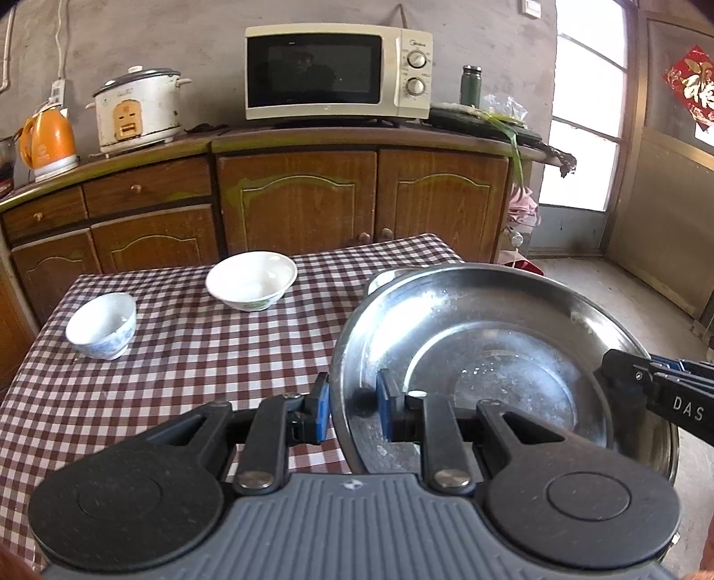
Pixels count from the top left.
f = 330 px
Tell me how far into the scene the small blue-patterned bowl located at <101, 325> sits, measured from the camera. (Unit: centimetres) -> 42.8 cm
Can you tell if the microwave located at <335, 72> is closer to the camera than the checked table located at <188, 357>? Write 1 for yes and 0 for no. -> 0
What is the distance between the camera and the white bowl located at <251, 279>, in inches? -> 22.4 in
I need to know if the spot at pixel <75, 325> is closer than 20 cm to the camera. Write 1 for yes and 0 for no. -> 0
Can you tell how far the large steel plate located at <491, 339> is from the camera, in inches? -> 7.9 in
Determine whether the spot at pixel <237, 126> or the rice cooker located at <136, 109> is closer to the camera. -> the rice cooker located at <136, 109>
